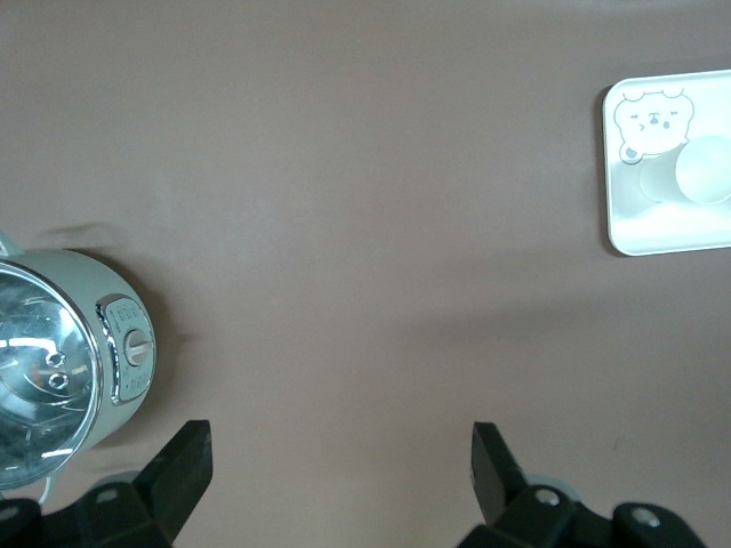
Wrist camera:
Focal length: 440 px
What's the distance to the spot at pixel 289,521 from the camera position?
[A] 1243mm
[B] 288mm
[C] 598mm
C
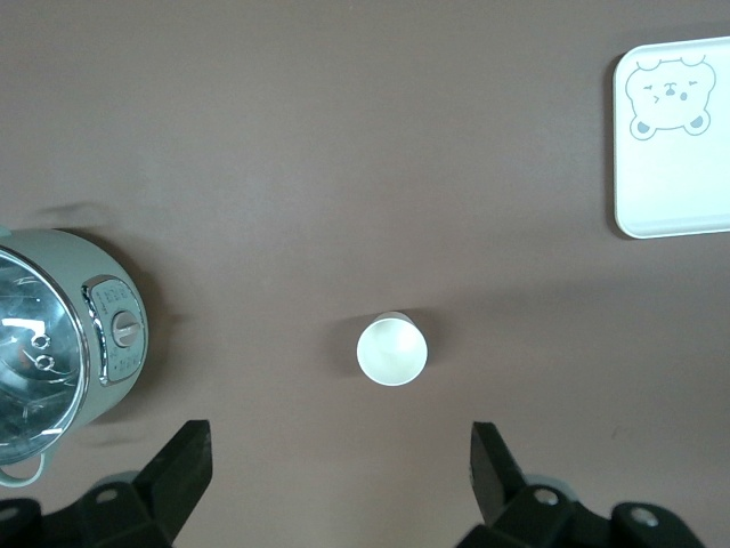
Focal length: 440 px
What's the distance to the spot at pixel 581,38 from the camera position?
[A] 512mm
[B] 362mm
A
